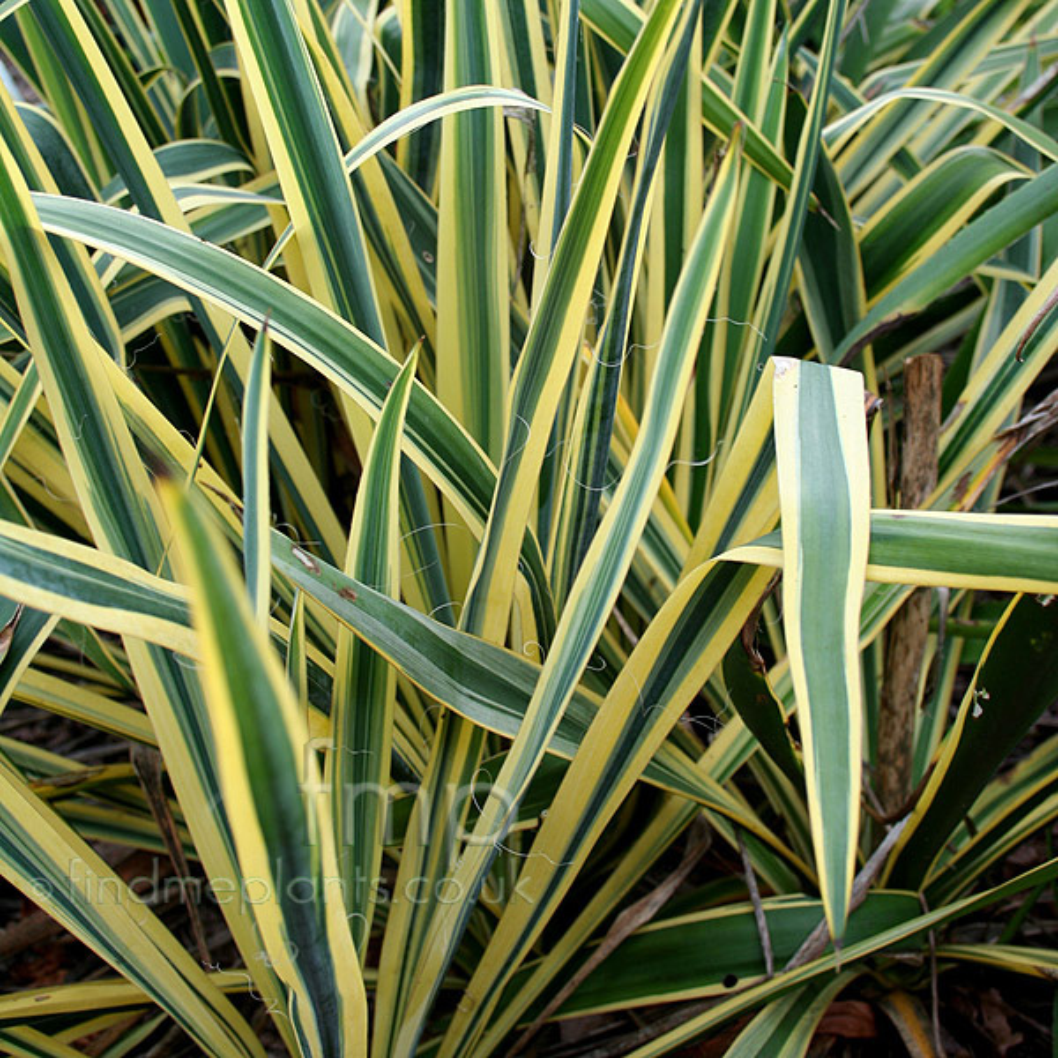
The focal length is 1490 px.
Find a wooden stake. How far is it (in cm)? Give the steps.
Position in the image: (919, 603)
Edges: (891, 812), (930, 353)
Apparent size = √((930 − 891)² + (812 − 353)²) = 461 px
Physical size ≈ 29.0 cm
Depth = focal length × physical size / apparent size = 1490 × 29.0 / 461 = 93.7 cm
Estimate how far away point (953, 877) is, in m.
0.95
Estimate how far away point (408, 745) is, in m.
0.89
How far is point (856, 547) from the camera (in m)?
0.66
